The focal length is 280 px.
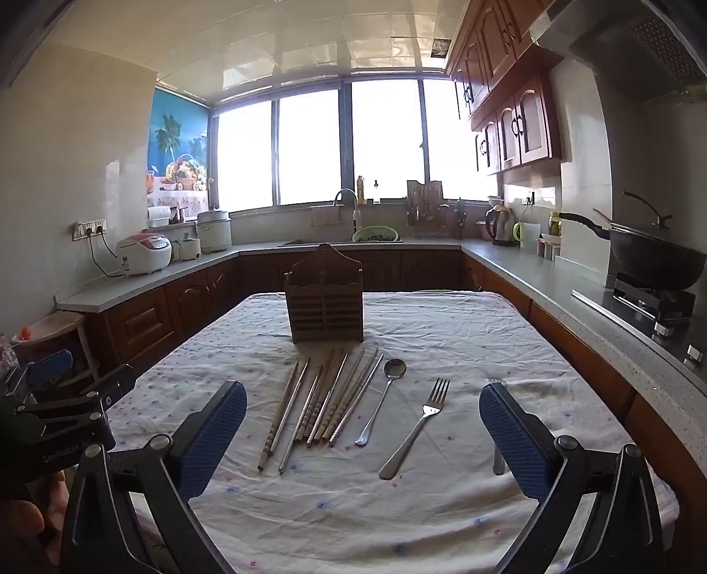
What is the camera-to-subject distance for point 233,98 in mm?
2121

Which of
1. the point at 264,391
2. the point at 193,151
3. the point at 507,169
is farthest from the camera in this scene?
the point at 193,151

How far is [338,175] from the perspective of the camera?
2.274 meters

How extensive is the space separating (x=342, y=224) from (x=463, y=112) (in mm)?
1308

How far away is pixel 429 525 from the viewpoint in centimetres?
16.5

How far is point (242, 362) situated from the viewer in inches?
18.09

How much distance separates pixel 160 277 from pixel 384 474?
1.289m

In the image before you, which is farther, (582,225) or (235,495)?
(582,225)

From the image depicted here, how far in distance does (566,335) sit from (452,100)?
7.434ft

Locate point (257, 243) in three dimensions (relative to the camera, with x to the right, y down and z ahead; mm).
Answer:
(-787, -361, 2183)

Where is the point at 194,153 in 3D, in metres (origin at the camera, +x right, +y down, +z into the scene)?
(-1.457, -1.240, 2.055)

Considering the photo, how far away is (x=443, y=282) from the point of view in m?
1.602

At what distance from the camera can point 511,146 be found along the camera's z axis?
1.216 m

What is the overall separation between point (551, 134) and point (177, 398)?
141.4 centimetres

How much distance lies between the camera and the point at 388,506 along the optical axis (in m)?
0.192

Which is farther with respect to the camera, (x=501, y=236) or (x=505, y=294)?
(x=501, y=236)

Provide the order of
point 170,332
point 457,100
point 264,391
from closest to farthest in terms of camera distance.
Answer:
point 264,391, point 170,332, point 457,100

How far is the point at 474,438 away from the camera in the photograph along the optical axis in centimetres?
26.3

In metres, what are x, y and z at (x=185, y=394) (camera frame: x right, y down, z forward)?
(-0.266, 0.165, 0.360)

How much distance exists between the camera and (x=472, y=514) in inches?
6.56

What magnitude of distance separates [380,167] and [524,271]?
168.3cm

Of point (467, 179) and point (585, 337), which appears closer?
point (585, 337)

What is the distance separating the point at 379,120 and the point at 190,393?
2.396 m
